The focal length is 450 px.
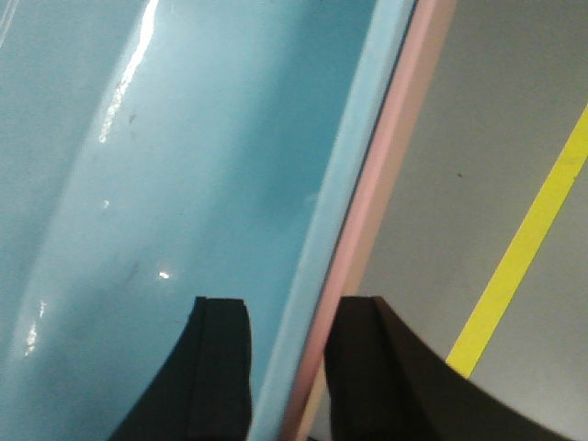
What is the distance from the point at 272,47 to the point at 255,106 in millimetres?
28

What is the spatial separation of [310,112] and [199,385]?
15.3 centimetres

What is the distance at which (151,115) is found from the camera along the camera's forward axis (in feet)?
0.700

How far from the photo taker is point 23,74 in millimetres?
201

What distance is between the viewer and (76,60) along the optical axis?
0.214 metres

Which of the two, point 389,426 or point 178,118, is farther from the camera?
point 178,118

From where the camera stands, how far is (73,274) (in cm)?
21.5

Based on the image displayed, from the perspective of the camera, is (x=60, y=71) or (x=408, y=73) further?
(x=60, y=71)

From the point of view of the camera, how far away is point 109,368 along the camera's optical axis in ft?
0.688

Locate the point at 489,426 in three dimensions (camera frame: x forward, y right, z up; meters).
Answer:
(0.065, 0.028, -0.031)

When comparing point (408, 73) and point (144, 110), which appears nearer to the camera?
point (408, 73)

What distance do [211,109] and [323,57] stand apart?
5.7cm

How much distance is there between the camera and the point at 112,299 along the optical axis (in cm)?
21.3

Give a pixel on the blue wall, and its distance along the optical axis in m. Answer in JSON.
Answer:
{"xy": [183, 138], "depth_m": 0.211}

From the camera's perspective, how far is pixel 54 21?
20.8 centimetres

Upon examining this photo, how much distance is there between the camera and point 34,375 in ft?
0.693

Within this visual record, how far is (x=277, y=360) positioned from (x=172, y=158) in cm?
13.2

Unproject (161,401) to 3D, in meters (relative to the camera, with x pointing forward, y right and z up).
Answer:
(0.073, -0.021, -0.031)
